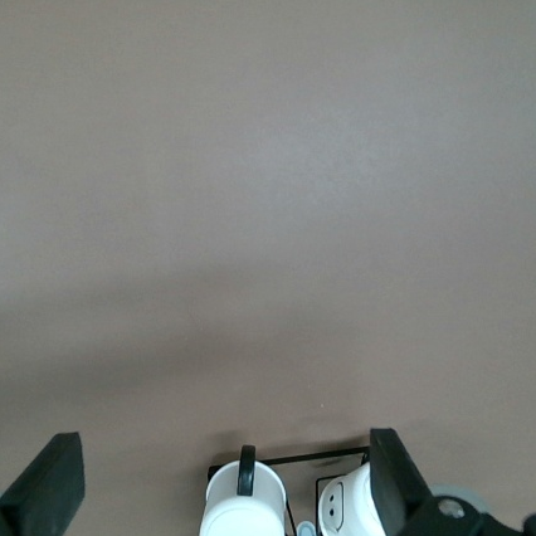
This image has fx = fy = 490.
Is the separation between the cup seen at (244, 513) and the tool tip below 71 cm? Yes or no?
Yes
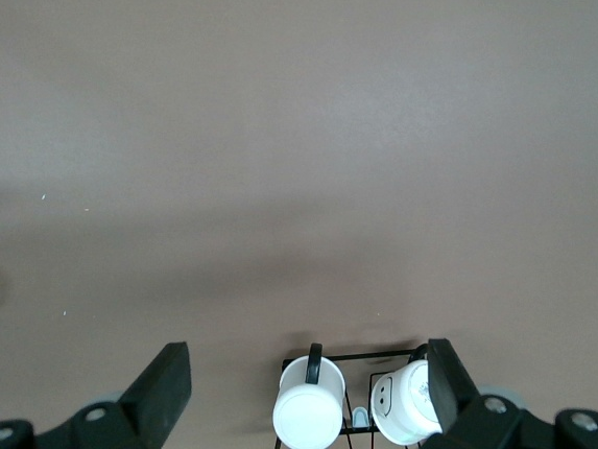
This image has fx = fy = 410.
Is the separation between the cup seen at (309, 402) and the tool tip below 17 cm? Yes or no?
No
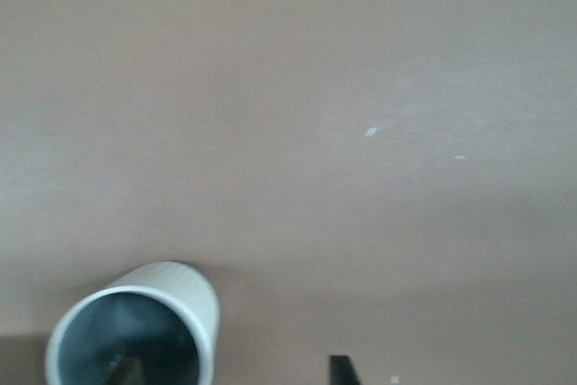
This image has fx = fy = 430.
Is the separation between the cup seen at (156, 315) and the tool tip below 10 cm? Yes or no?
No
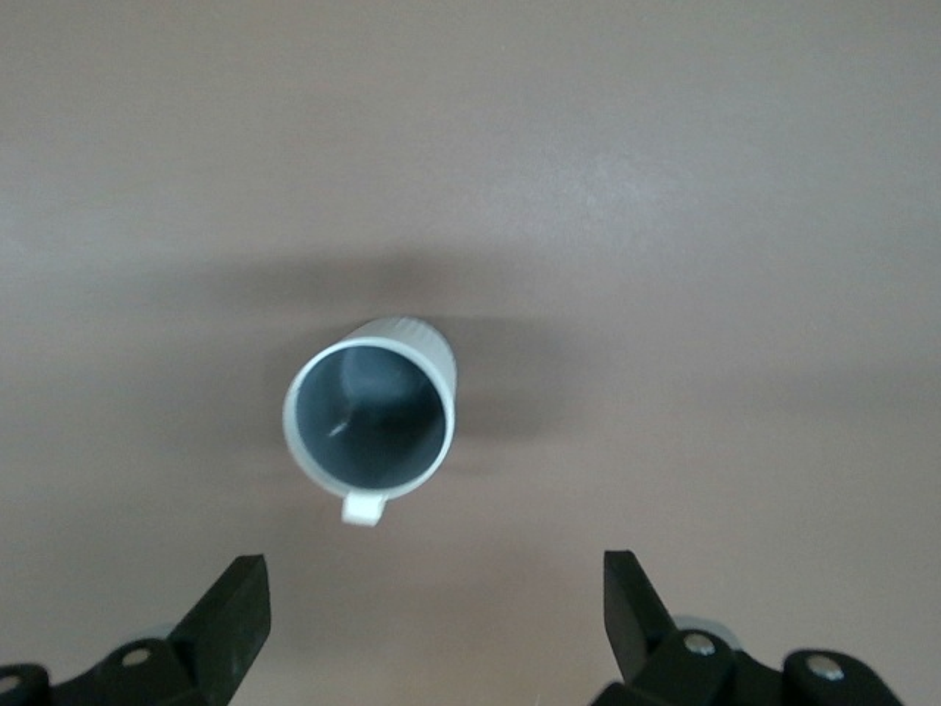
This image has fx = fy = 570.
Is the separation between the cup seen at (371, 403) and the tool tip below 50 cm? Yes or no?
Yes
